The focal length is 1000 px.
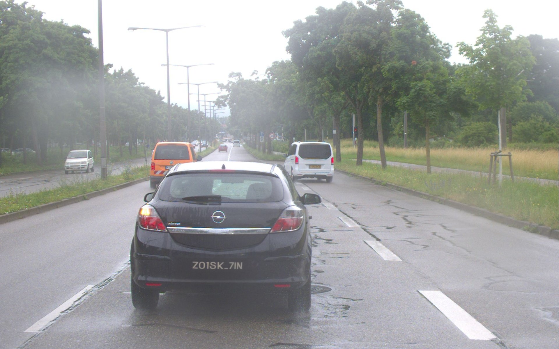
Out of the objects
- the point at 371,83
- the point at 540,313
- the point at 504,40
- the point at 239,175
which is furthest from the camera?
the point at 371,83

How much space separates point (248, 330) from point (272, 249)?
0.72 meters

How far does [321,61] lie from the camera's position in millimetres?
63811

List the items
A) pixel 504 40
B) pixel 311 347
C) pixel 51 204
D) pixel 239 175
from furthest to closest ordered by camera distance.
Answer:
pixel 504 40 > pixel 51 204 > pixel 239 175 > pixel 311 347

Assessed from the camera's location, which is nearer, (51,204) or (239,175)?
(239,175)

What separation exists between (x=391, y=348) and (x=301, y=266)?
1.05m

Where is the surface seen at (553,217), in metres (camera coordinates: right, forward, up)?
(5.53, 19.99, -0.93)

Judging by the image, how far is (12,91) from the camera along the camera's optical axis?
76285mm

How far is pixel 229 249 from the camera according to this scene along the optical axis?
8293 mm

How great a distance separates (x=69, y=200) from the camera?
1037 inches

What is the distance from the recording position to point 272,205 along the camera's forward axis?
8419 millimetres

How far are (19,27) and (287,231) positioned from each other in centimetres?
7488

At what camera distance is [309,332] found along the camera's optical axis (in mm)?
8300

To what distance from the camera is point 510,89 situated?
28.9 m

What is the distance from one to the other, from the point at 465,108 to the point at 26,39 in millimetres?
45998

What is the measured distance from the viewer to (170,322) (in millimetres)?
8538

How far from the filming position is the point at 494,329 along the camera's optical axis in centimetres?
867

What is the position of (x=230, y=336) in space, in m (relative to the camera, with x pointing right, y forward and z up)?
(-0.39, 8.21, -1.35)

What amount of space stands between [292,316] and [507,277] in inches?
199

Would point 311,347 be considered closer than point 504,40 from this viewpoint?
Yes

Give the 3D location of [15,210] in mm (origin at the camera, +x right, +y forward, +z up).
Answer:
(-5549, 21147, -845)

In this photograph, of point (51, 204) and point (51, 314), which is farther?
point (51, 204)

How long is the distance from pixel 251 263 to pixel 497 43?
71.0 feet
